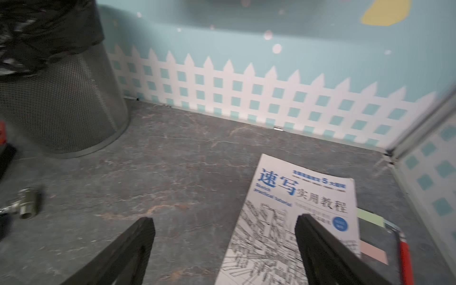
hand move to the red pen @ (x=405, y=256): right by 30.4 cm, then down by 20.0 cm, then forward by 9.8 cm
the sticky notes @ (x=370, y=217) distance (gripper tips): 38.0 cm
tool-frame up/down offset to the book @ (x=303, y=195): down by 17.0 cm
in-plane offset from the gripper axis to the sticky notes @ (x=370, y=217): right by 29.0 cm, then down by 18.7 cm
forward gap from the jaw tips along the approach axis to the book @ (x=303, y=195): 19.9 cm
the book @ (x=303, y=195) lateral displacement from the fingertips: right by 17.0 cm
